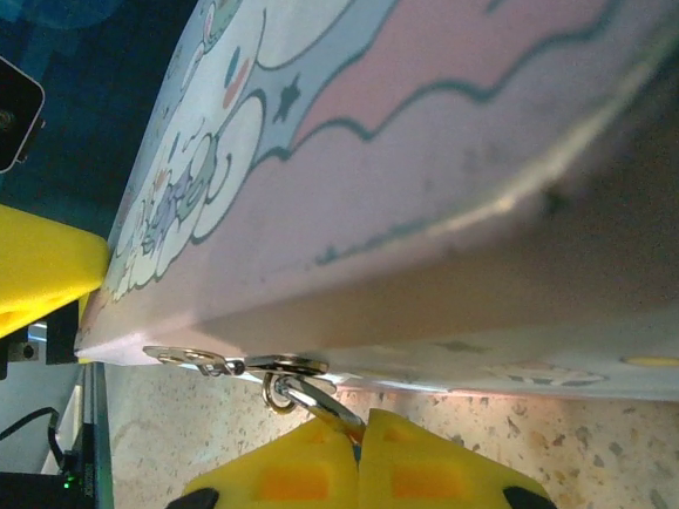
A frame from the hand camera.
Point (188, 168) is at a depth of 0.08m.
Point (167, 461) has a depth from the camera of 0.26m.
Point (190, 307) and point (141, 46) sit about 0.69m from each other.
